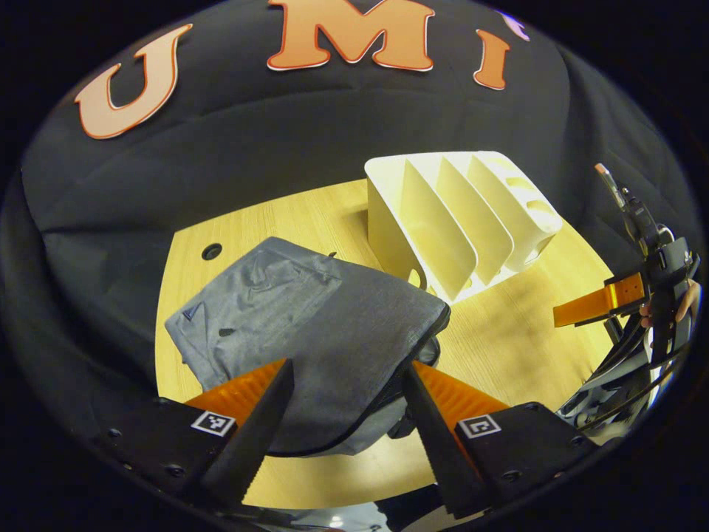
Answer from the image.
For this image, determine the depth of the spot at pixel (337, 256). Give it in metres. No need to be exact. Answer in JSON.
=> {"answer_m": 0.49}
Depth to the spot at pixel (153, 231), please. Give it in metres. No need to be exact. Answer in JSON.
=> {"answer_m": 0.51}
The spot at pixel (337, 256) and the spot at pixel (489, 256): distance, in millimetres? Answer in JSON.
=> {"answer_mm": 302}
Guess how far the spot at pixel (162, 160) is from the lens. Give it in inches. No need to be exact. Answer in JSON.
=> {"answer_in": 14}
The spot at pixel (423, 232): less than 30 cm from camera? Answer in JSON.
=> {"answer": false}
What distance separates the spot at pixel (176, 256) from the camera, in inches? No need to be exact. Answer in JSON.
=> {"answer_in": 20}
